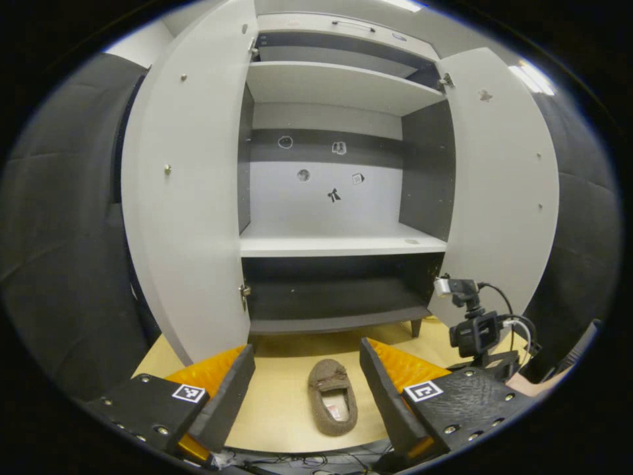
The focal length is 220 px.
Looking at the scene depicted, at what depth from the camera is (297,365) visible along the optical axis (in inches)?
15.94

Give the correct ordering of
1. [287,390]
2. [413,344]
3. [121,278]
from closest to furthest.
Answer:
[287,390] < [413,344] < [121,278]

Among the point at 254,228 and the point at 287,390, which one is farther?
the point at 254,228

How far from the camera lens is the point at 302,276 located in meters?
0.62

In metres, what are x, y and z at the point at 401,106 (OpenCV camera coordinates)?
(0.245, -0.408, 0.440)

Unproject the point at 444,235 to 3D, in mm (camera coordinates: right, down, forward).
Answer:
(288, -5, 413)

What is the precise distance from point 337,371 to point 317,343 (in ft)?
0.52

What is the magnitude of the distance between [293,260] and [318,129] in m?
0.43

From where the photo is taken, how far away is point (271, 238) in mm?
397

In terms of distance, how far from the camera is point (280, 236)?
409 mm

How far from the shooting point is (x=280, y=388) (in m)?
0.33

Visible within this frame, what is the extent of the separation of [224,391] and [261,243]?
1.025ft

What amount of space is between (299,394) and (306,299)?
0.27 m

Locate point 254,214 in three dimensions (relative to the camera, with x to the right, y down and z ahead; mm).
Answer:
(-164, -69, 541)

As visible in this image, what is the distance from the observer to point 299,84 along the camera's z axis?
0.37 metres

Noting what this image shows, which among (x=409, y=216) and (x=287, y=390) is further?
(x=409, y=216)

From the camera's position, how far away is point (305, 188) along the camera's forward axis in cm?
54.4

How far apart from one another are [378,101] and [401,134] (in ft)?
0.49

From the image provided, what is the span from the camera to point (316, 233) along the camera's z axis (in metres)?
0.44

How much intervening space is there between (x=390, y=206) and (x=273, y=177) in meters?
0.34

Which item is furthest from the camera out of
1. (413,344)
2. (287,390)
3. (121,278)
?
(121,278)

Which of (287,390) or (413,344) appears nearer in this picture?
(287,390)

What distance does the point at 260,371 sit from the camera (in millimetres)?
374
